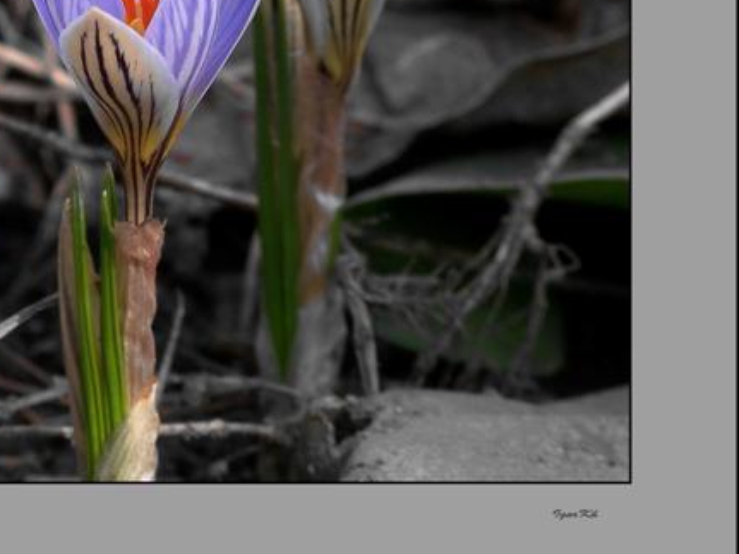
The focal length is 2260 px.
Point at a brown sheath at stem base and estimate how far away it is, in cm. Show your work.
Location: (319, 228)
Edges: (316, 64), (316, 393)
Size in pixels = 393 - 64 = 329 px
Real size ~ 4.8 cm
Distance = focal length * real size / size in pixels = 2260 * 4.8 / 329 = 33.0 cm
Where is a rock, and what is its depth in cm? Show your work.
Location: (492, 439)
Edges: (345, 446), (626, 436)
Size in pixels = sqrt((626 - 345)**2 + (446 - 436)**2) = 281 px
Real size ~ 4.0 cm
Distance = focal length * real size / size in pixels = 2260 * 4.0 / 281 = 32.2 cm
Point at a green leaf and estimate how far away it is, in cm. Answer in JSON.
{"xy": [276, 177], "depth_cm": 32.4}
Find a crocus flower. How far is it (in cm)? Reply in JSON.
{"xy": [139, 7], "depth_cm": 28.4}
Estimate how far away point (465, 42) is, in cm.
41.7
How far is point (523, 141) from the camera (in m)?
0.377
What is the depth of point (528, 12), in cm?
42.9
